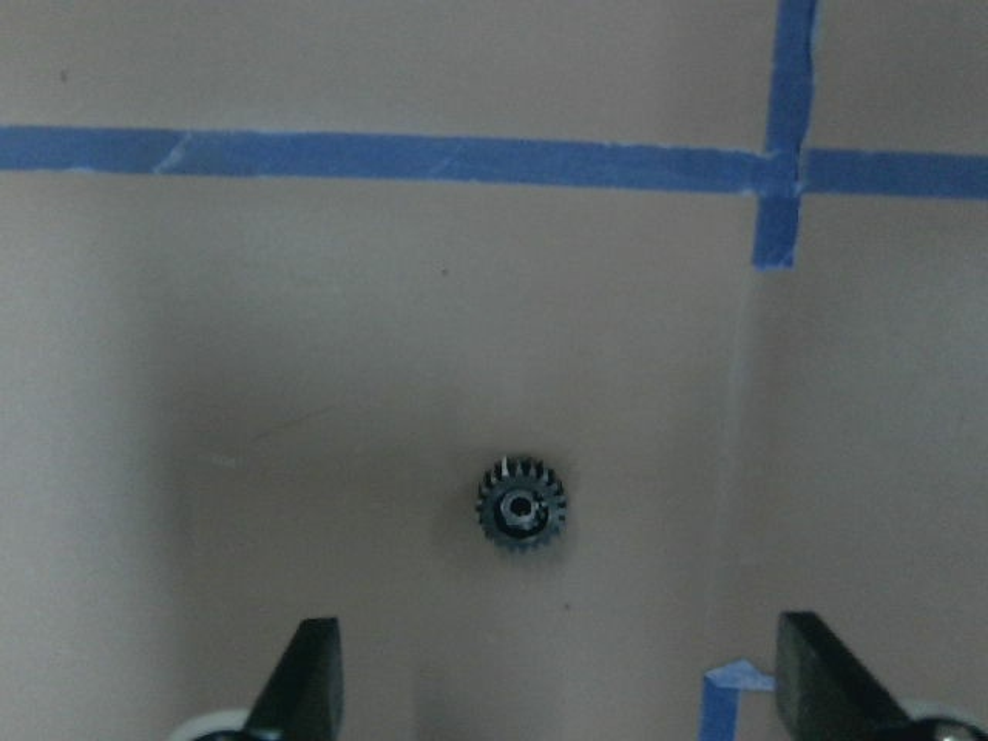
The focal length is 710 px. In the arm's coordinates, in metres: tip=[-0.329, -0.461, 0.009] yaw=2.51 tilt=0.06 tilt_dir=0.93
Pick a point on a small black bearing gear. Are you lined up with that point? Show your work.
Small black bearing gear: at (522, 500)
Spot straight below the gripper: (547, 588)
Gap right in the image ~ -0.006 m
Gap up in the image ~ 0.025 m
Image right, in the arm's axes = (cos(yaw), sin(yaw)) = (cos(2.51), sin(2.51)) = (-0.807, 0.590)
Image up, in the arm's axes = (-sin(yaw), cos(yaw)) = (-0.590, -0.807)
Move = gap right * image right + gap up * image up = -0.006 * (-0.807, 0.590) + 0.025 * (-0.590, -0.807) = (-0.010, -0.024) m
Target = tip + move = (-0.329, -0.461) + (-0.010, -0.024) = (-0.339, -0.485) m
Length of the move = sqrt((-0.010)**2 + (-0.024)**2) = 0.026 m
Lined up (within 0.02 m)? 0.026 >= 0.02, so no
